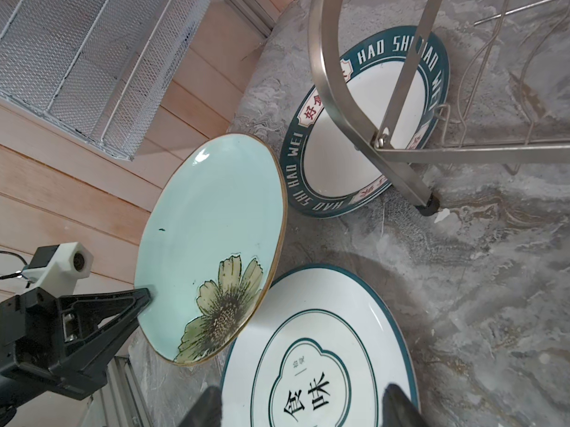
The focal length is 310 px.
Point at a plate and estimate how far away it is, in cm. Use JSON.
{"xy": [215, 227], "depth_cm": 29.0}
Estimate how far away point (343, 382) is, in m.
0.232
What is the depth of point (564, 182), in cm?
18.6
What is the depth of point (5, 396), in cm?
24.8
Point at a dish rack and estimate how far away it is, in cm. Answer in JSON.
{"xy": [67, 32], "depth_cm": 44.5}
